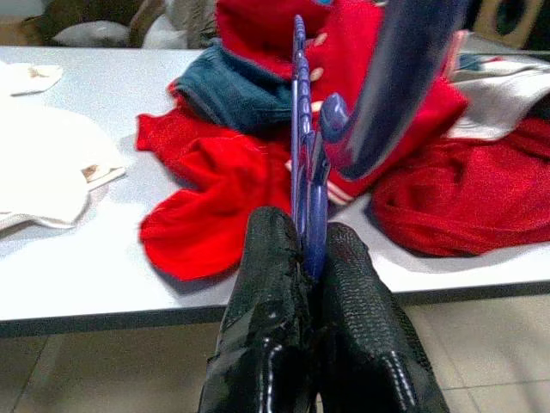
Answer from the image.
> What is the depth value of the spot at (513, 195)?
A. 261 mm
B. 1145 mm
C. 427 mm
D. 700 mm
A
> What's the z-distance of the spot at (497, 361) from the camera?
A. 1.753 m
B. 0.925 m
B
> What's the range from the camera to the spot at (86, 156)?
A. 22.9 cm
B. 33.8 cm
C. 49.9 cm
B
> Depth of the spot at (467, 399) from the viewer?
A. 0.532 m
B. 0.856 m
B
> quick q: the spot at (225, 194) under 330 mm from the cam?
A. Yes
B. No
A
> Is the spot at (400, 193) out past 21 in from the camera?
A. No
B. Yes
A
